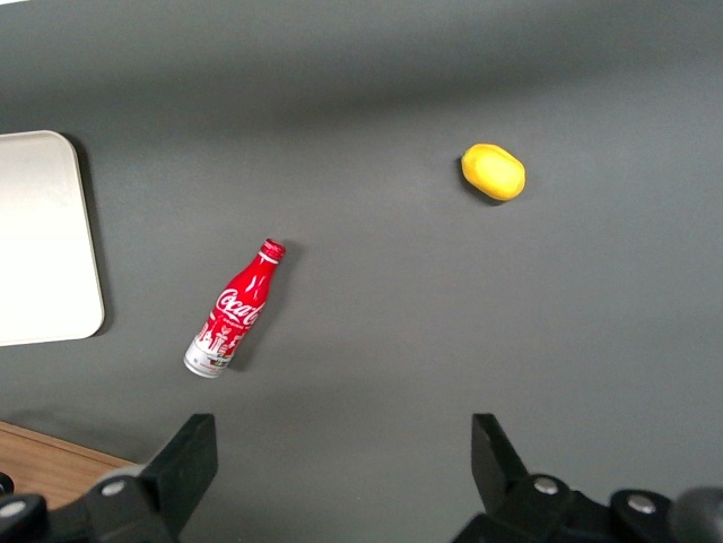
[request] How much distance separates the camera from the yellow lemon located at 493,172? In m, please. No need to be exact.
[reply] About 0.51 m from the camera.
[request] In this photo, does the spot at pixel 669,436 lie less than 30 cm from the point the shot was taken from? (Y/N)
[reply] N
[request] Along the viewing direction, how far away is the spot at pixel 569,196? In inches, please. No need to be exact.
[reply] Somewhere near 22 in.
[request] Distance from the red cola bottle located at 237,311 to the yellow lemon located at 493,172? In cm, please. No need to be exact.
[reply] It comes to 35 cm.
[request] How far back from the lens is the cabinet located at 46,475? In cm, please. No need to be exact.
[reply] It's about 54 cm away.
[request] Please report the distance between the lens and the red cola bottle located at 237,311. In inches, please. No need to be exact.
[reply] That's 21 in.
